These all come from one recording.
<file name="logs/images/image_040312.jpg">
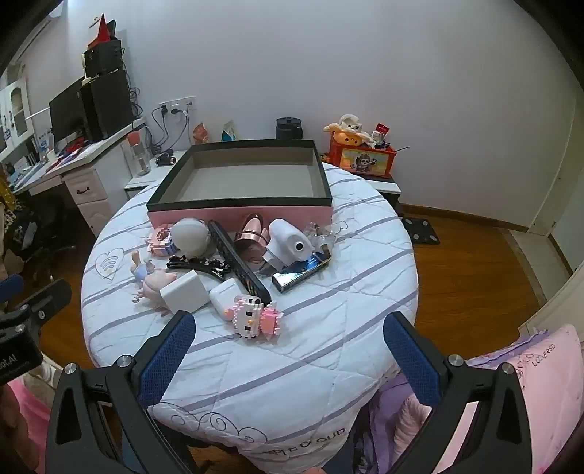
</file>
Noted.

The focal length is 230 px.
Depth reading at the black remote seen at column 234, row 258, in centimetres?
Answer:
25 centimetres
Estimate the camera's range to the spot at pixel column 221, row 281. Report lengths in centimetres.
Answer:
27 centimetres
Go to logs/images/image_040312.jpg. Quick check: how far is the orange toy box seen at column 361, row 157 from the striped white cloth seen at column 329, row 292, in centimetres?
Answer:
98 centimetres
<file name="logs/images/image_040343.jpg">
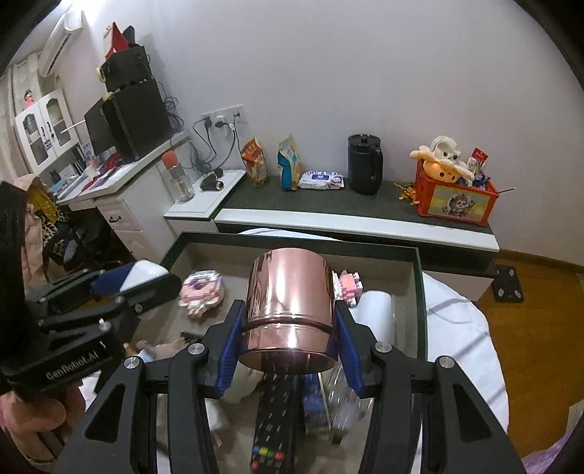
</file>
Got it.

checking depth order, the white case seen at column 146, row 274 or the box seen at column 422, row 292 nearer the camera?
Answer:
the white case
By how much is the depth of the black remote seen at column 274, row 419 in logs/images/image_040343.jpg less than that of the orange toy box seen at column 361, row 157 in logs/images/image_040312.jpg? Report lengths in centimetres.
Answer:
89 centimetres
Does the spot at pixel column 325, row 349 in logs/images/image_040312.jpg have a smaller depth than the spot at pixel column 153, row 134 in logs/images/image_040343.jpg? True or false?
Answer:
true
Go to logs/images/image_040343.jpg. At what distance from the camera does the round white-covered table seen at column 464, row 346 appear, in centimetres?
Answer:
16 centimetres
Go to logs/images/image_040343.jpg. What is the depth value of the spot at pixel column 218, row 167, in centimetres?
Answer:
113 centimetres
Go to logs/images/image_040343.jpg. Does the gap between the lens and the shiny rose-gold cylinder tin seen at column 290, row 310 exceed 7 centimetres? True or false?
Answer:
true
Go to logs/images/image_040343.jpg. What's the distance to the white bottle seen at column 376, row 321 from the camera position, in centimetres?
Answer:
16 centimetres
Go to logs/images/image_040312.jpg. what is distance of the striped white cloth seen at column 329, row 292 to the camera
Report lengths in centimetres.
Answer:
27 centimetres
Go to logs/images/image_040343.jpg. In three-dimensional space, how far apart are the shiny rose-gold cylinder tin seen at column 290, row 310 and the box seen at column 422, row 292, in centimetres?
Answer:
13 centimetres
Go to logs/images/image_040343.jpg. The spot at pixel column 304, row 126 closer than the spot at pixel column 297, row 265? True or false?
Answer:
false
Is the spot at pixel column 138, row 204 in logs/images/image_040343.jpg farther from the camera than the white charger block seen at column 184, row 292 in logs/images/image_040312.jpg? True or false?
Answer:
true
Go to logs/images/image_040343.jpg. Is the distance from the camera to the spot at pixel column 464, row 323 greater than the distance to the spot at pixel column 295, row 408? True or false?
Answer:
true
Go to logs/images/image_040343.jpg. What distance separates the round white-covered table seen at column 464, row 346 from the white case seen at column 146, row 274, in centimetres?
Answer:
30 centimetres
